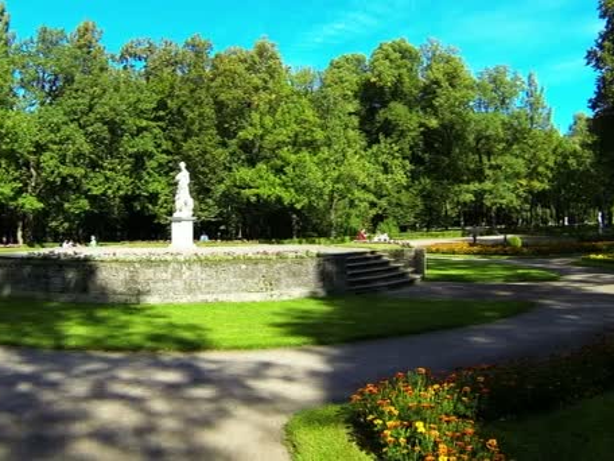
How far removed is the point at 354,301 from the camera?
17.5 m

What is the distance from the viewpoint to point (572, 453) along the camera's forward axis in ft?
19.4

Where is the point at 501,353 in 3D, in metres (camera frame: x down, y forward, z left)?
(2.22, 10.49, -3.51)

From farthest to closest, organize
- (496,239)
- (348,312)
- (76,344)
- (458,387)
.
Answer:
1. (496,239)
2. (348,312)
3. (76,344)
4. (458,387)

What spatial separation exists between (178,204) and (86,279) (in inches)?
418

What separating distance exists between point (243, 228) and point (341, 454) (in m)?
56.1

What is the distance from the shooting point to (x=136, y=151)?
160 feet

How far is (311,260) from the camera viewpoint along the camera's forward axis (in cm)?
1851

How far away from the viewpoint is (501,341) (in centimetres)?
1146

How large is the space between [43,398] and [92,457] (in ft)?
8.29

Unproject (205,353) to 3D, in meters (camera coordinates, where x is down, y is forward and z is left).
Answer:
(2.26, 11.02, 1.86)

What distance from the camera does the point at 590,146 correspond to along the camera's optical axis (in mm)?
44042

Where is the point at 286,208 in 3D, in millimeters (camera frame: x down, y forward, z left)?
(-2017, 53918, 1854)

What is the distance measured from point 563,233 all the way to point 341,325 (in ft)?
175

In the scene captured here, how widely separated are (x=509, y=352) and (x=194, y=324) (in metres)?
7.03

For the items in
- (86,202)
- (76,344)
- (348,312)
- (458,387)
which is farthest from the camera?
(86,202)

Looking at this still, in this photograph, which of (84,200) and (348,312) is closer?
(348,312)

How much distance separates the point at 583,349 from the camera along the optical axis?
889cm

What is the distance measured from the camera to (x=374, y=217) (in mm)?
63906

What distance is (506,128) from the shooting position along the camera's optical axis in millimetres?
62650

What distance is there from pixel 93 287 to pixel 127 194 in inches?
1323

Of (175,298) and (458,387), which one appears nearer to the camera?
(458,387)

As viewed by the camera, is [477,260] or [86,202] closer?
[477,260]
